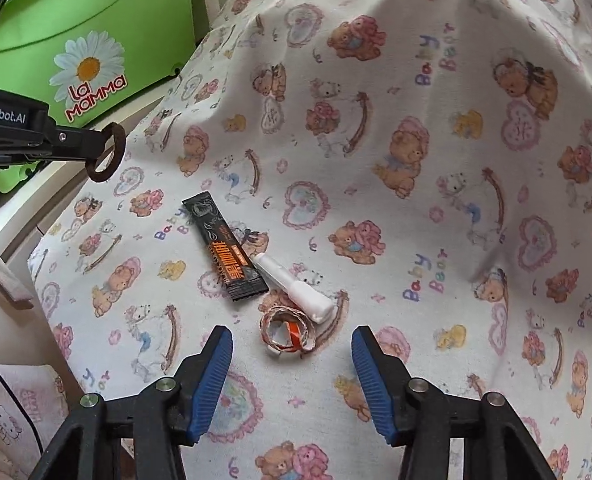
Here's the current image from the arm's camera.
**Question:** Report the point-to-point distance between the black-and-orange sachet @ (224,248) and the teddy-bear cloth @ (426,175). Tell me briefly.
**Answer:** approx 127 mm

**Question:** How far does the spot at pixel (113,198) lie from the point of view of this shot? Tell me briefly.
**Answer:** Its depth is about 208 mm.

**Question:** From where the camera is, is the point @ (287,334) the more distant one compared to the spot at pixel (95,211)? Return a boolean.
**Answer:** false

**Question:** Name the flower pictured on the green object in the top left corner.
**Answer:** a daisy

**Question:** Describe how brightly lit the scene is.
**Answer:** moderately lit, with soft shadows

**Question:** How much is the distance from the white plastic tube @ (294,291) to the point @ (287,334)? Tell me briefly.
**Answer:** The distance is about 22 mm.

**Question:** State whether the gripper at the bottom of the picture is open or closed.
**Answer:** open

